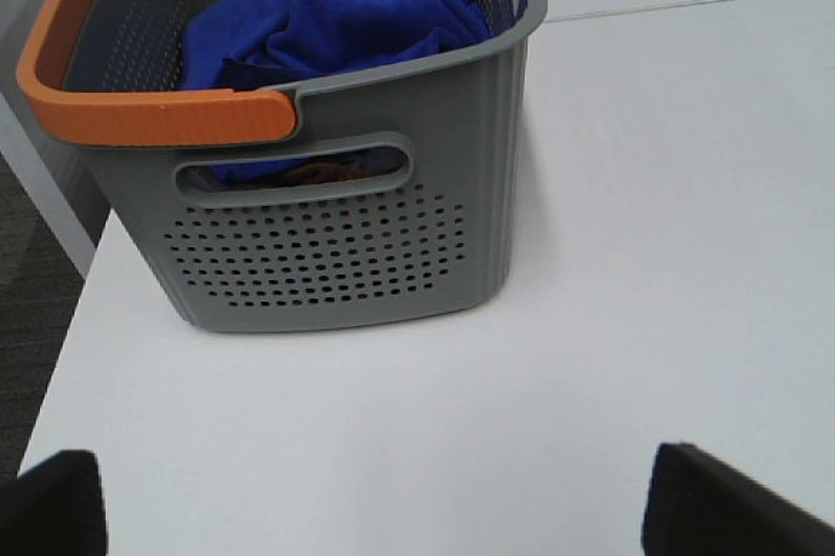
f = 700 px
- grey perforated plastic basket position in the image: x=336, y=263
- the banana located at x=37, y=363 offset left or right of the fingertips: can't see any banana
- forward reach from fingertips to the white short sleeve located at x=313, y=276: not visible
